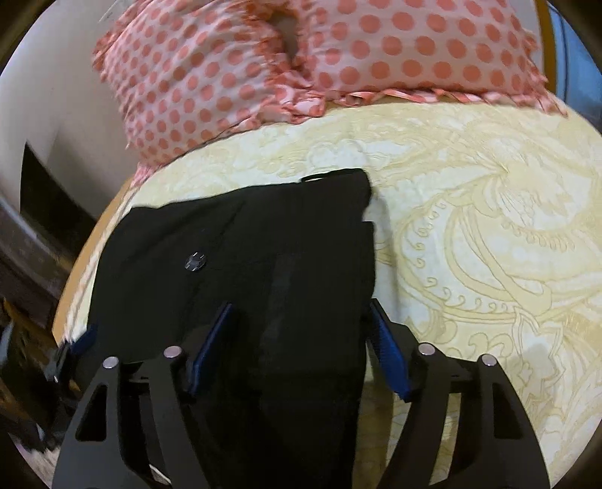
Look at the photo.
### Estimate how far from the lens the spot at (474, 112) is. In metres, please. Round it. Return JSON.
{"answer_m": 0.19}

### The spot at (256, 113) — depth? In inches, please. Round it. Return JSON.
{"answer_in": 13}

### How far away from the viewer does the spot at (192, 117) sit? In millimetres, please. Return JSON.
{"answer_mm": 345}

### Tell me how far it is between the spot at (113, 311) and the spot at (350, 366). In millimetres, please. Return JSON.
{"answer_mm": 235}

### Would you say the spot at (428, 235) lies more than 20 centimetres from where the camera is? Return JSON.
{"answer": false}

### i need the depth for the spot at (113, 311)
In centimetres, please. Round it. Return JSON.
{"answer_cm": 18}

